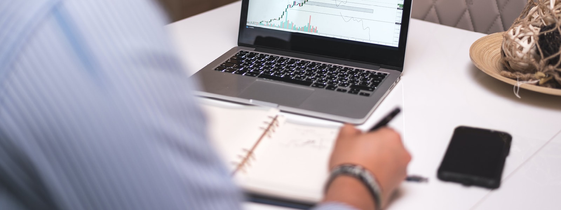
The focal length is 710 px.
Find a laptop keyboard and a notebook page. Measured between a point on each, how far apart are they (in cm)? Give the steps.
Laptop keyboard: at (303, 72), depth ≈ 120.4 cm
Notebook page: at (291, 163), depth ≈ 92.3 cm
Difference across the image ≈ 13.3 cm
Depth difference = 120.4 - 92.3 = 28.1 cm
Distance = √(difference across the image² + depth difference²) = √(13.3² + 28.1²) = 31.1 cm
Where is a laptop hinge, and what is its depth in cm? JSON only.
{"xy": [319, 57], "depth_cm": 129.5}
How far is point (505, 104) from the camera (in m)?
1.119
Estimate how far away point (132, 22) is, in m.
0.700
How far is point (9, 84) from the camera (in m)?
0.659
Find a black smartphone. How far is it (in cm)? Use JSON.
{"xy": [475, 156], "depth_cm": 95.0}
